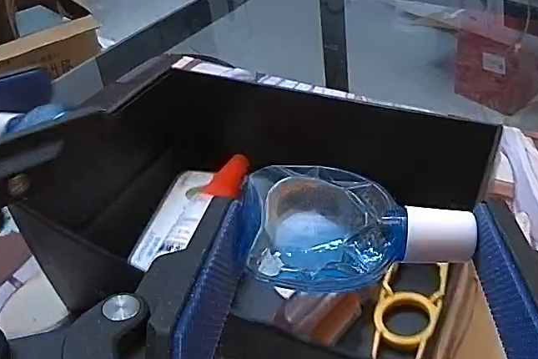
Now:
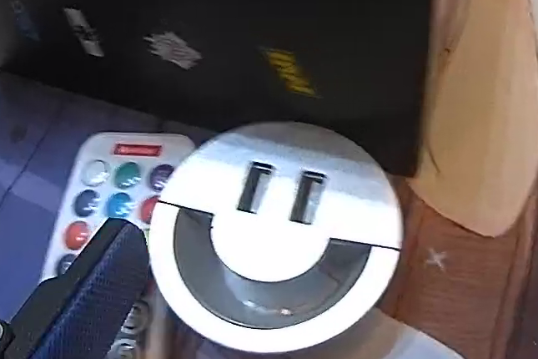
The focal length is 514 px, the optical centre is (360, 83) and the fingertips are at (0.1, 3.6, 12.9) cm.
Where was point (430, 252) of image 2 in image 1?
out of view
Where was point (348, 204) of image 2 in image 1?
out of view
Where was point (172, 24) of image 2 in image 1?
[234, 356]
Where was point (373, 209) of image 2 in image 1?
out of view
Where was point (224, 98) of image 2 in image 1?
out of view
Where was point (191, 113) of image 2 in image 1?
out of view
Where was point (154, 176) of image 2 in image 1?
out of view
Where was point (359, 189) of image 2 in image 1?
out of view
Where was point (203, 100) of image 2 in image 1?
out of view
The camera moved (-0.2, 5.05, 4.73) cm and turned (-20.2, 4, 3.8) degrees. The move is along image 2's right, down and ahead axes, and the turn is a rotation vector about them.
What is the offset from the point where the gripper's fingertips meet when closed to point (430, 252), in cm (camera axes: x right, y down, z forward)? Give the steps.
Match in image 1: out of view, so can't triangulate
Depth by eye ≈ 12.5 cm
Right of the camera ≈ 1.8 cm
Down from the camera ≈ 4.3 cm
Offset = (right, down, depth) - fingertips = (1.8, 4.3, 12.5) - (0.1, 3.6, 12.9) = (1.7, 0.7, -0.4) cm
Between the fingers? yes
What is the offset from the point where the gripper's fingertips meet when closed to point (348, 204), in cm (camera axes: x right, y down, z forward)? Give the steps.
Match in image 1: out of view, so can't triangulate
Depth by eye ≈ 11.5 cm
Right of the camera = (x - centre x) × depth / focal length = (348 - 360) × 11.5 / 514 = -0.3 cm
Down from the camera = (y - centre y) × depth / focal length = (204 - 83) × 11.5 / 514 = 2.7 cm
Offset = (right, down, depth) - fingertips = (-0.3, 2.7, 11.5) - (0.1, 3.6, 12.9) = (-0.4, -0.9, -1.4) cm
Between the fingers? maybe
